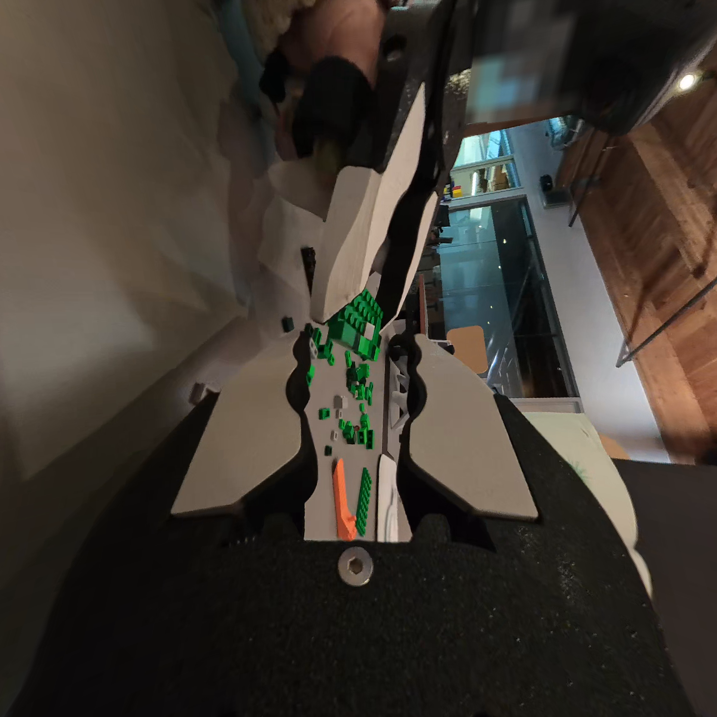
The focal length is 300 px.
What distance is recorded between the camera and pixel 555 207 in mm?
4901

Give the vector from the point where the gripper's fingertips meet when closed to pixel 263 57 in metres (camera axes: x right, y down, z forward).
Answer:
(-0.049, -0.144, 0.010)

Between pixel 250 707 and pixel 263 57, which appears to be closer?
pixel 250 707

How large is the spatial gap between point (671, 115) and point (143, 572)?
5.516 metres

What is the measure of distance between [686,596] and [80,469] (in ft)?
2.105

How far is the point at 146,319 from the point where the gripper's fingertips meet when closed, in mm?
83

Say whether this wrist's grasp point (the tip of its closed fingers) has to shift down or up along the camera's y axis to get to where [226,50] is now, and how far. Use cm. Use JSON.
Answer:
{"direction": "up", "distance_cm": 14.2}

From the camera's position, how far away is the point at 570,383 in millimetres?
3786

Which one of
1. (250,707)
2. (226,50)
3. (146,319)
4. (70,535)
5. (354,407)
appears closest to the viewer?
(250,707)

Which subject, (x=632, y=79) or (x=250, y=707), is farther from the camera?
(x=632, y=79)

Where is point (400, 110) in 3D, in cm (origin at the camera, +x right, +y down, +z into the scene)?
(1.4, -8.1, 9.9)

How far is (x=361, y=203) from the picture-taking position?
0.103 meters

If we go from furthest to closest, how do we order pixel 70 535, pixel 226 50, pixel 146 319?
pixel 226 50 > pixel 146 319 > pixel 70 535

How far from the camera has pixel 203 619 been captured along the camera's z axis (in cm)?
4.3

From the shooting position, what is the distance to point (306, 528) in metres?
0.205

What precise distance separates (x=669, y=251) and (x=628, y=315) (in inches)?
31.01

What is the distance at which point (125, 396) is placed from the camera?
0.093 meters

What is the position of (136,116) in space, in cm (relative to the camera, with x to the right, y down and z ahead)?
(-7.4, -8.1, 10.0)

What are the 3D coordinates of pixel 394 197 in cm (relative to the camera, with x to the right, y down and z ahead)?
(1.4, -6.3, 11.9)

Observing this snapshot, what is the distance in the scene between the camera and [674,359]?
11.206 ft

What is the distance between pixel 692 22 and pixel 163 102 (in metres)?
0.182

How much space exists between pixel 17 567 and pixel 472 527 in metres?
0.100

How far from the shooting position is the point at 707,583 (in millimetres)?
392

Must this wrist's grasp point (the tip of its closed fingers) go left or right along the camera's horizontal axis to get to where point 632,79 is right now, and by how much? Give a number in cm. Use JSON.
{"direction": "right", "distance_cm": 10.4}

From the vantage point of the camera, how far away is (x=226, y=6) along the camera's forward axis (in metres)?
0.150

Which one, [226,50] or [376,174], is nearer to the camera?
[376,174]

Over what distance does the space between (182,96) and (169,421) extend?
0.417 feet
